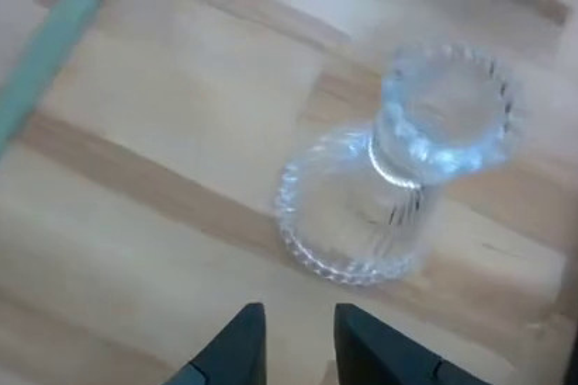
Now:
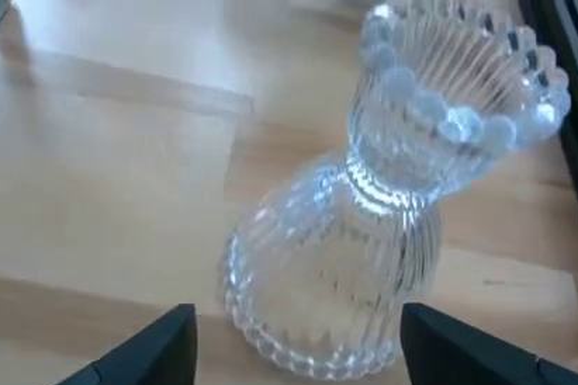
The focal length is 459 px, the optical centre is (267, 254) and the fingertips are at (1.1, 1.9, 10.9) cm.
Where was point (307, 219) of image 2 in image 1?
[344, 164]
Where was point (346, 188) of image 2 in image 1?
[369, 158]
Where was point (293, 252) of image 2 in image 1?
[329, 184]
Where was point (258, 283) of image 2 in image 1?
[299, 198]
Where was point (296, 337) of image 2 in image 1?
[315, 245]
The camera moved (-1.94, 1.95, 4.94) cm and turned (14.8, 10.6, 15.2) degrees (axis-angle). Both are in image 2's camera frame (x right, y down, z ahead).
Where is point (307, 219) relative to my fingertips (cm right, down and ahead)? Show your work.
Same point in image 1: (344, 164)
Lens distortion: small
Corrected for the turn = (344, 164) rotated by (-14.8, -10.6, -15.2) degrees = (248, 278)
Disparity in x = 248 - 307 = -59 px
Pixels from centre = 248 - 267 = -19 px
Depth = (focal length · move right - pixels from centre · move ahead) / disparity = (459 · (-1.94) - (-19) · 4.94) / (-59) = (-890.46 - (-93.86)) / (-59) = -796.6 / (-59) = 13.5 cm
Right of the camera = (x - centre x) · depth / focal length = (307 - 267) · 13.5 / 459 = 1.2 cm
Down from the camera = (y - centre y) · depth / focal length = (219 - 254) · 13.5 / 459 = -1.0 cm
From the fingertips = (right, down, depth) - fingertips = (1.2, -1.0, 13.5) - (1.1, 1.9, 10.9) = (0.1, -2.9, 2.6) cm
Between the fingers? no
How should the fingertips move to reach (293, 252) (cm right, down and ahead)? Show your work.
Same point in image 1: (329, 184)
Lens distortion: small
Corrected for the turn = (329, 184) rotated by (-14.8, -10.6, -15.2) degrees = (239, 300)
Disparity in x = 239 - 293 = -54 px
Pixels from centre = 239 - 267 = -28 px
Depth = (focal length · move right - pixels from centre · move ahead) / disparity = (459 · (-1.94) - (-28) · 4.94) / (-54) = (-890.46 - (-138.32)) / (-54) = -752.14 / (-54) = 13.9 cm
Right of the camera = (x - centre x) · depth / focal length = (293 - 267) · 13.9 / 459 = 0.8 cm
Down from the camera = (y - centre y) · depth / focal length = (252 - 254) · 13.9 / 459 = -0.1 cm
From the fingertips = (right, down, depth) - fingertips = (0.8, -0.1, 13.9) - (1.1, 1.9, 10.9) = (-0.3, -2.0, 3.0) cm
Between the fingers? no
